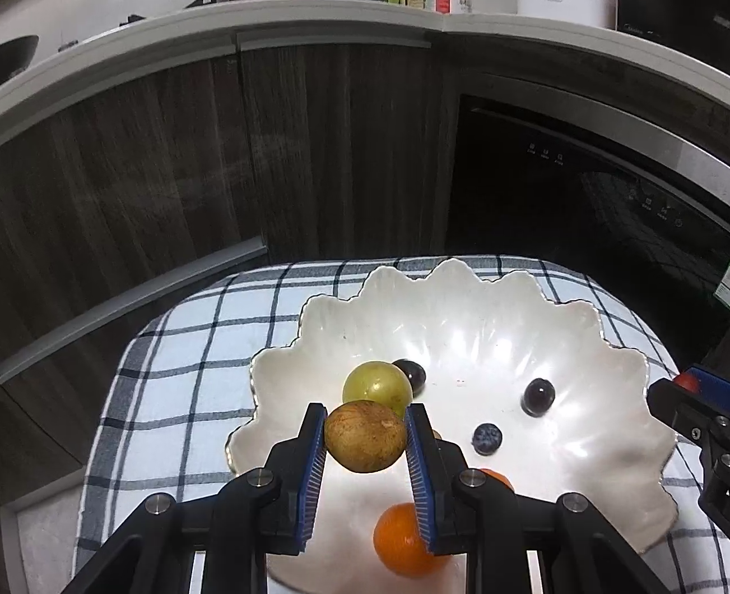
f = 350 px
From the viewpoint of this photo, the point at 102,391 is 49 centimetres away.
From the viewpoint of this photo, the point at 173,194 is 44 centimetres away.
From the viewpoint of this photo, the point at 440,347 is 28 centimetres away.
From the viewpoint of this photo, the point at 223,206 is 50 centimetres away.
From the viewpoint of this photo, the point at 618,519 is 14 centimetres away.
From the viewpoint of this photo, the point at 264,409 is 20 centimetres away.
